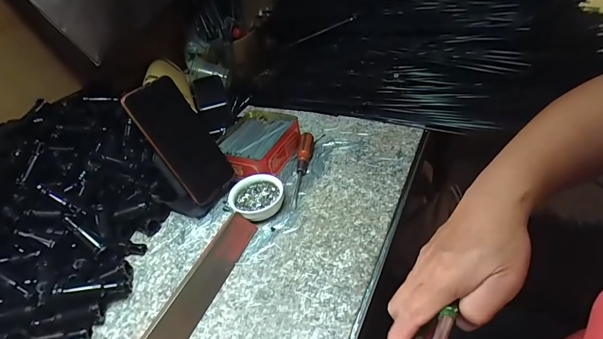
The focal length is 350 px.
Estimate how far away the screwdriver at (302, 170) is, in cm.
51.2
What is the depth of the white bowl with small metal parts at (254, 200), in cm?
47.3
